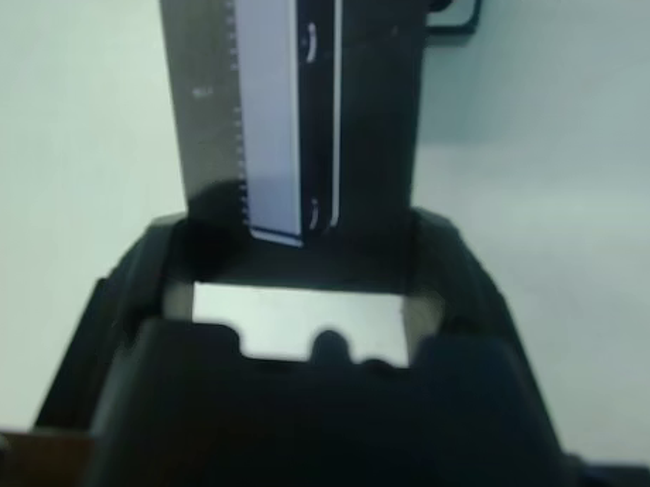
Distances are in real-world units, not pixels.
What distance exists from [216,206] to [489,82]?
0.123 metres

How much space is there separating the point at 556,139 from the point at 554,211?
2.8cm

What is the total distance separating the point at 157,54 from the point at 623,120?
0.623 feet

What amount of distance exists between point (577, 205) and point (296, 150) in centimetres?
13.1

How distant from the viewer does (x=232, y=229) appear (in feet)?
0.353

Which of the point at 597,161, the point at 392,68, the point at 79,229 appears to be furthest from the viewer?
the point at 79,229

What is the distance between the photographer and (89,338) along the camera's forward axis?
0.235ft

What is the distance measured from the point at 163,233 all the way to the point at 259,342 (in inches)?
4.77

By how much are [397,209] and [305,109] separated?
0.106 ft

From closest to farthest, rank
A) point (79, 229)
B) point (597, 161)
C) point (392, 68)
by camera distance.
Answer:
point (392, 68) → point (597, 161) → point (79, 229)

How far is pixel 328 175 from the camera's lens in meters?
0.100

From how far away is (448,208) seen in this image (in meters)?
0.181

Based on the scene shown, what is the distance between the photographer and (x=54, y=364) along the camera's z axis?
0.222m

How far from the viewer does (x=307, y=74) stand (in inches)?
3.62

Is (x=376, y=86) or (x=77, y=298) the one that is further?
(x=77, y=298)

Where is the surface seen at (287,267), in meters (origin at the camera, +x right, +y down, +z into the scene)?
(-0.010, 0.006, 0.110)

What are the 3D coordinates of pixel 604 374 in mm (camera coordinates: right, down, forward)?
(120, 57, 186)

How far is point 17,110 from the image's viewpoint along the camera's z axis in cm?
19.6

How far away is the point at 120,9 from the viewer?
0.178m

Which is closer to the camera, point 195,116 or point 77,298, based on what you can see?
point 195,116

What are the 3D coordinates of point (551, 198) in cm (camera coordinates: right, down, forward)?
(9.1, -1.8, 17.4)

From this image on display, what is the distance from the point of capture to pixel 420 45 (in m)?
0.091

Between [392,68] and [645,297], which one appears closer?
[392,68]
